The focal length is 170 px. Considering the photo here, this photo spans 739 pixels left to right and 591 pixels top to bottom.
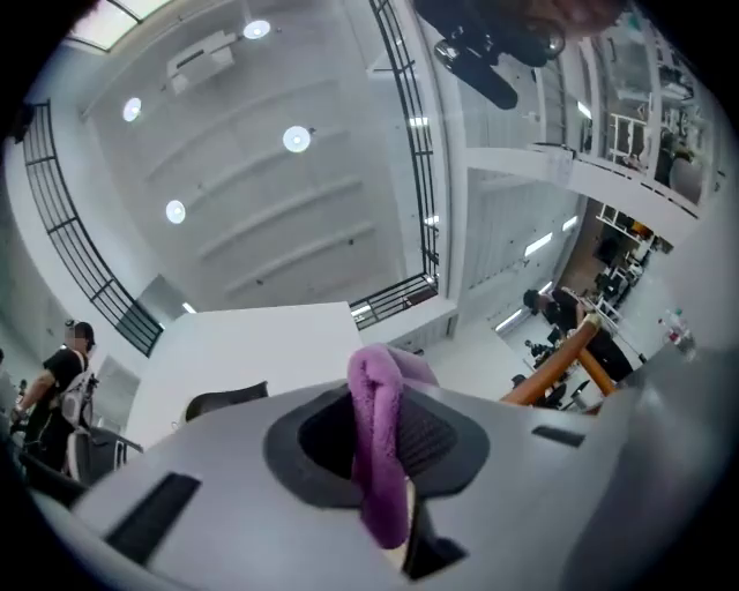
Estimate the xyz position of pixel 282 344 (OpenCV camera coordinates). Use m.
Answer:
(-0.714, 0.388, 1.298)

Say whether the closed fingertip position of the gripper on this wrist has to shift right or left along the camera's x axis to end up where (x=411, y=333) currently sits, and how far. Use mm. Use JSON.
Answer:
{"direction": "right", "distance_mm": 675}

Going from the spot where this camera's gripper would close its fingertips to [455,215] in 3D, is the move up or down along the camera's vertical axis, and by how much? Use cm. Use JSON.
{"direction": "up", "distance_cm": 109.0}

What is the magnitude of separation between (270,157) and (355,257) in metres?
3.56

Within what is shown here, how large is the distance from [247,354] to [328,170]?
14.103 ft

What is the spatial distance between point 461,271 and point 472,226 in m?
0.69

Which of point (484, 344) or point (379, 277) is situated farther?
point (379, 277)

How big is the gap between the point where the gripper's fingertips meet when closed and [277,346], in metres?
1.45

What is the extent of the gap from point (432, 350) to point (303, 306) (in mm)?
3091

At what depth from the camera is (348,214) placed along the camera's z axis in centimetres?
445.5

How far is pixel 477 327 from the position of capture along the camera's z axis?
3737 millimetres

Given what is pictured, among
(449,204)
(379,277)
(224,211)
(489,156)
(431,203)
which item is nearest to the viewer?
(489,156)

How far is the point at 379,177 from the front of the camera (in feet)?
12.93

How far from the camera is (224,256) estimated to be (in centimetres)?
386.9

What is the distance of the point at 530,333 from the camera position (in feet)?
13.70

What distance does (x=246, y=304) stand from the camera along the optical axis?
4921mm

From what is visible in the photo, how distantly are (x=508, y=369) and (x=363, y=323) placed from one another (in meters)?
3.20

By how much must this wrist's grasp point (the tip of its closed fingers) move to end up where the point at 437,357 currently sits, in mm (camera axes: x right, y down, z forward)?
(1443, 1254, 3397)

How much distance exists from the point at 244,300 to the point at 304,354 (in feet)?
16.64

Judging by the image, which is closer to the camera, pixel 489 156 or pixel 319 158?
pixel 489 156

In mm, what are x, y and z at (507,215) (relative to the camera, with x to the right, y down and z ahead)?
(2306, -1378, 2301)

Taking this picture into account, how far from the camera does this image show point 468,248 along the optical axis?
2115mm

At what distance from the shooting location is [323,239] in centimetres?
468.3

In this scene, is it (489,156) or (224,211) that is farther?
(224,211)

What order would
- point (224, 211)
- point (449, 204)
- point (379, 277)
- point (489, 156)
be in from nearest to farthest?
point (489, 156), point (449, 204), point (224, 211), point (379, 277)

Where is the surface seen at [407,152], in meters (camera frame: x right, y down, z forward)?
(0.908, -3.555, 3.490)

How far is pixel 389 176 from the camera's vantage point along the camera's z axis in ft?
12.43
